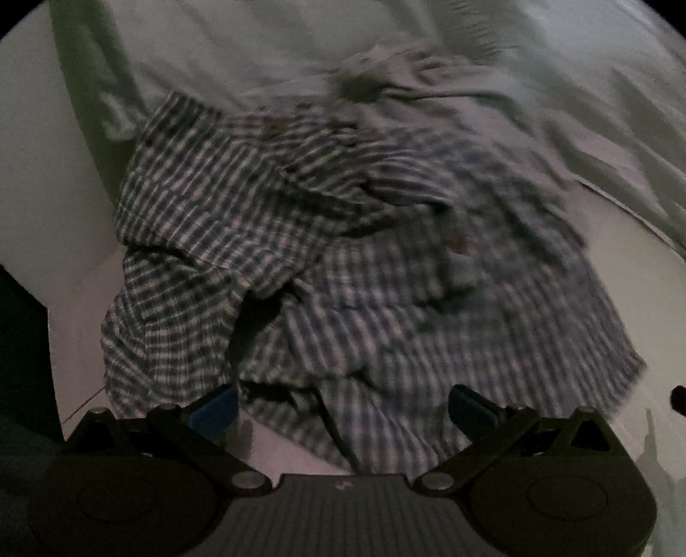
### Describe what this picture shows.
A crumpled checked shirt lies on a pale surface in front of a dark two-fingered gripper, with light-coloured cloth behind it.

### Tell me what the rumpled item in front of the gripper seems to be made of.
Woven fabric

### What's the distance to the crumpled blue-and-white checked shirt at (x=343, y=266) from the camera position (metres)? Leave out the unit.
0.185

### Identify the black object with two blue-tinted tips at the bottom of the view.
It is a two-fingered gripper.

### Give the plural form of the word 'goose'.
Geese

